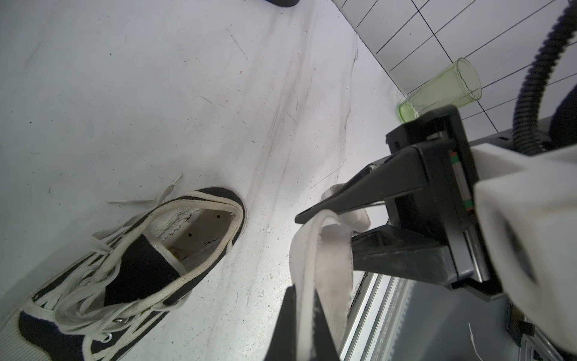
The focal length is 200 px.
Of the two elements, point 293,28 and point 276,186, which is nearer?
point 276,186

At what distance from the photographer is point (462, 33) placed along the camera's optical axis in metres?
0.445

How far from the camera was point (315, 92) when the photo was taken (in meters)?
0.386

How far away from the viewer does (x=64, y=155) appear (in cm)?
21.7

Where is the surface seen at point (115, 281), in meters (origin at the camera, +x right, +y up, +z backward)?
(-0.160, -0.083, -0.178)

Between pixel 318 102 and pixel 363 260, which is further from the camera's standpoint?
pixel 318 102

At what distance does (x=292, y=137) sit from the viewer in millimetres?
345

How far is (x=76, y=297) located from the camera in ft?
0.488

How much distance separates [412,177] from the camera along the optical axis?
0.108 meters

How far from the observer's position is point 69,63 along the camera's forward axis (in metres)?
0.232

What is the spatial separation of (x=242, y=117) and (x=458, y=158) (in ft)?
0.910

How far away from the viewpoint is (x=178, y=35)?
0.291 meters

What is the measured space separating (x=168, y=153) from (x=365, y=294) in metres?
0.371

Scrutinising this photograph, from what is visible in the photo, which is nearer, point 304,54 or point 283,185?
point 283,185

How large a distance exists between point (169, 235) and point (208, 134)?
0.438 feet

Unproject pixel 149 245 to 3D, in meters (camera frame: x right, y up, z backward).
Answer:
(-0.141, -0.058, -0.193)

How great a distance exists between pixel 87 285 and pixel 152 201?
0.103 m

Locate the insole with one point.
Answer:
(315,250)
